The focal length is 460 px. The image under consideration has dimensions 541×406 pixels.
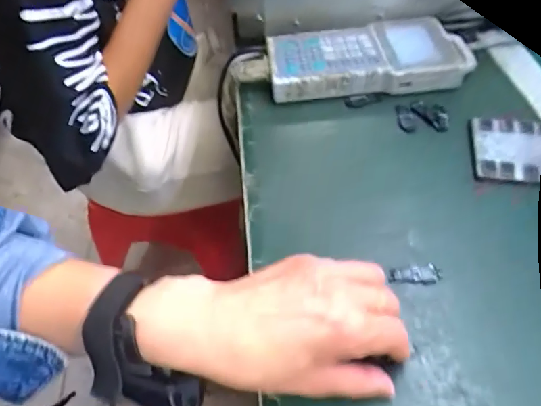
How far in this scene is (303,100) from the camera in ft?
1.642

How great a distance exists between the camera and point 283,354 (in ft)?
0.804

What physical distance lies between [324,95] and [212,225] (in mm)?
352

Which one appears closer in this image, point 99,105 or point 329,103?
point 329,103

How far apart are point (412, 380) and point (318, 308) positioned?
0.104 metres

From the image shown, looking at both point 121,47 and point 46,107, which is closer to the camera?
point 46,107

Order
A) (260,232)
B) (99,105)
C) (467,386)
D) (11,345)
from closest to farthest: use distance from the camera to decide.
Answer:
1. (11,345)
2. (467,386)
3. (260,232)
4. (99,105)

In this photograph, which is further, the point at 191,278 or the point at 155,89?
the point at 155,89

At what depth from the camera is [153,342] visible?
9.96 inches

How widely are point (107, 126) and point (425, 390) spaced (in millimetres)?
467

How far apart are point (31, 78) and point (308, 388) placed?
0.492m

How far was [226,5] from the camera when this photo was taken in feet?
2.175

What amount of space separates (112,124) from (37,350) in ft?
1.199

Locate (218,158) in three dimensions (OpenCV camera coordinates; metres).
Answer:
(-0.076, -0.064, 0.666)

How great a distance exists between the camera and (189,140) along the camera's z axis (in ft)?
2.275

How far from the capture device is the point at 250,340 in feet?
0.805

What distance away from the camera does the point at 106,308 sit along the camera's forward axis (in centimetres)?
26.4

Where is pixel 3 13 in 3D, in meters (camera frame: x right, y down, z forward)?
(-0.297, -0.210, 0.510)

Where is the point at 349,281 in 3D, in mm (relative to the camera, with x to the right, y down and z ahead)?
(46, 45, 264)

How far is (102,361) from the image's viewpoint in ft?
0.866

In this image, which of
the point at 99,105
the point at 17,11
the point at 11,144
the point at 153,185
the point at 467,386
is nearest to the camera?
the point at 467,386

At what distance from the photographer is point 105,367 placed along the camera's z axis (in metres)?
0.265

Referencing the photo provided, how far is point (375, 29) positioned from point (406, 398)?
0.410 metres
